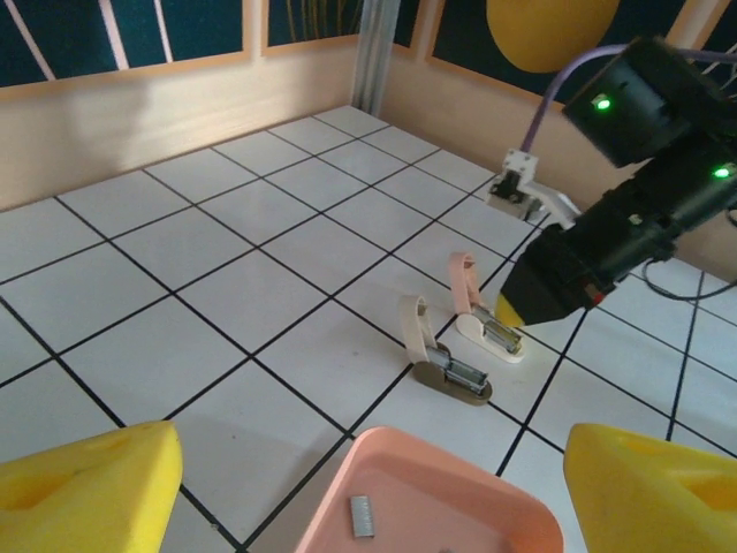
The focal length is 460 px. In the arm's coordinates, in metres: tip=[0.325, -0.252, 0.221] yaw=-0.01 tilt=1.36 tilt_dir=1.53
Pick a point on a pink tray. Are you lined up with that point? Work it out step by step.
Pink tray: pixel (461, 506)
Where the gripper would land if lowered straight down: below the image
Error right in the image ≈ 0.093 m
Error up in the image ≈ 0.087 m
Image right, in the arm's axes = (cos(yaw), sin(yaw)) = (cos(-0.01), sin(-0.01)) = (1.000, -0.010)
Image up, in the arm's axes = (-sin(yaw), cos(yaw)) = (0.010, 1.000)
Move = error right × image right + error up × image up = 0.093 × (1.000, -0.010) + 0.087 × (0.010, 1.000) = (0.094, 0.086) m
Goal = tip + move = (0.325, -0.252) + (0.094, 0.086) = (0.419, -0.166) m
Length of the move = √(0.094² + 0.086²) = 0.127 m
Lined up (within 0.02 m)? 0.127 ≥ 0.02, so no
